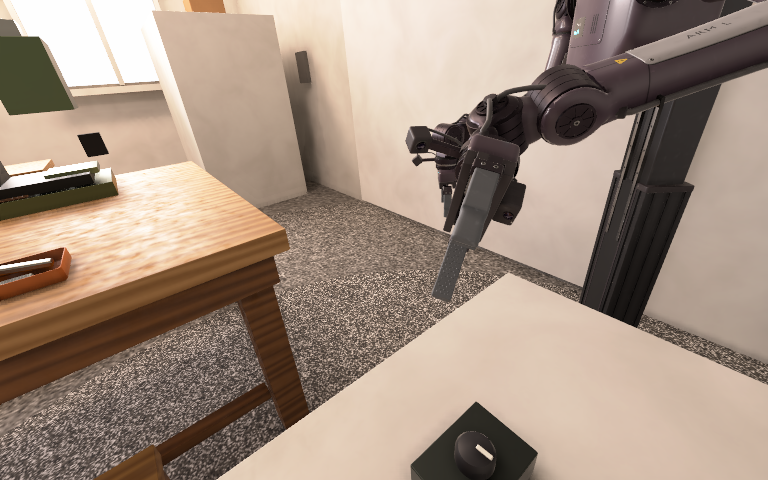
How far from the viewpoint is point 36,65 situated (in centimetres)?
112.6

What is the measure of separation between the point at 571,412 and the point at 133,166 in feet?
17.180

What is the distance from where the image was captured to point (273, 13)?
359.0cm

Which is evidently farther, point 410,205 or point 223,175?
point 223,175

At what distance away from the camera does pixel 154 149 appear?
4.203 metres

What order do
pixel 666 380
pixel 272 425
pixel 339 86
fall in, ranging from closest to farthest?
1. pixel 666 380
2. pixel 272 425
3. pixel 339 86

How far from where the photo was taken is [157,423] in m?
1.321

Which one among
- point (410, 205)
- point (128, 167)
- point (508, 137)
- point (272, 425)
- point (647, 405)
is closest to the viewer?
point (508, 137)

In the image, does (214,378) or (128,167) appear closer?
(214,378)

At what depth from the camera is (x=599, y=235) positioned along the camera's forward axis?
104.4 cm

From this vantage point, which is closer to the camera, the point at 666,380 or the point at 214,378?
the point at 666,380

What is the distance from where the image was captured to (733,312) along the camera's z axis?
4.573 feet

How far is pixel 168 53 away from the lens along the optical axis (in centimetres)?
262.7

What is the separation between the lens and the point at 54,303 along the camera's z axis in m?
0.662

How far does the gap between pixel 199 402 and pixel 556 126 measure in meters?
1.682

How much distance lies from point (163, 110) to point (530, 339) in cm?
509.4

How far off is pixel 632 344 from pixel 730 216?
3.914 ft

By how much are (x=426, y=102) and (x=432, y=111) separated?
0.271 feet

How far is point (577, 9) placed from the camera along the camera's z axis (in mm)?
777

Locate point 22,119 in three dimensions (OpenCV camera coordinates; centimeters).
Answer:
(-390.8, -130.3, 340.5)

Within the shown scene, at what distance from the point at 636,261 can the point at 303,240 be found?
2317mm

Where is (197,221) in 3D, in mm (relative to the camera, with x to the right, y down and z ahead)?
(-601, -60, 1015)

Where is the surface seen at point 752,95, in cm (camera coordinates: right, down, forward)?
(134.2, -52.6, 114.7)
